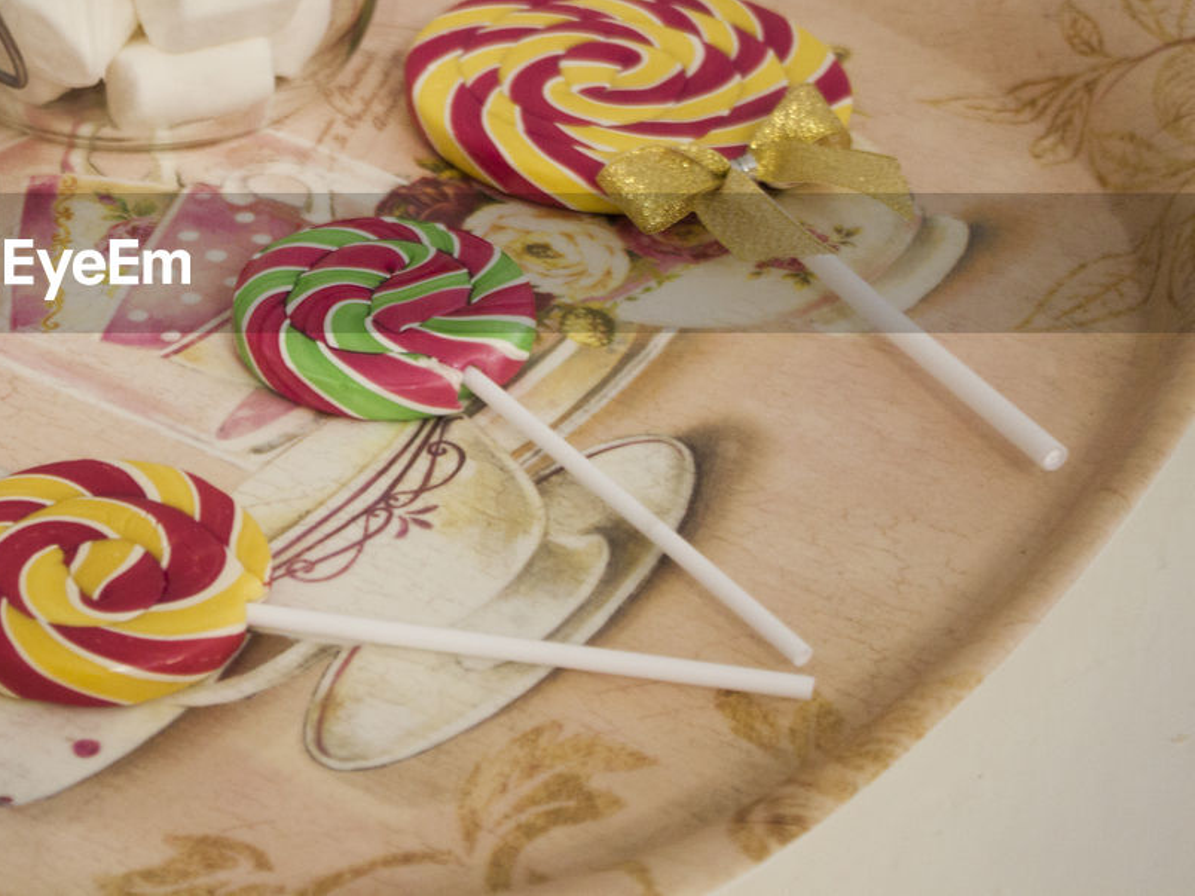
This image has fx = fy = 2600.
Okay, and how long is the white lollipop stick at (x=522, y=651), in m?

0.090 metres

